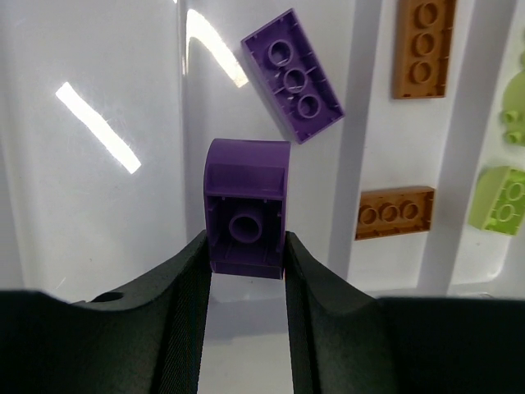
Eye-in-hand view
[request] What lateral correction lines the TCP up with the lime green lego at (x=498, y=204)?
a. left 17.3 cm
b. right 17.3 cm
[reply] b
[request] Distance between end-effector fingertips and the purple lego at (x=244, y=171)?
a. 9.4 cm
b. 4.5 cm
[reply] b
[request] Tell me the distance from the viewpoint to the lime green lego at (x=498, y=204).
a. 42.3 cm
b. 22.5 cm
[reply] b
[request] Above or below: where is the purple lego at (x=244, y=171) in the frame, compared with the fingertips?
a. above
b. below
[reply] a
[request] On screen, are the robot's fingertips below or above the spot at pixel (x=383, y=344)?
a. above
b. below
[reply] a
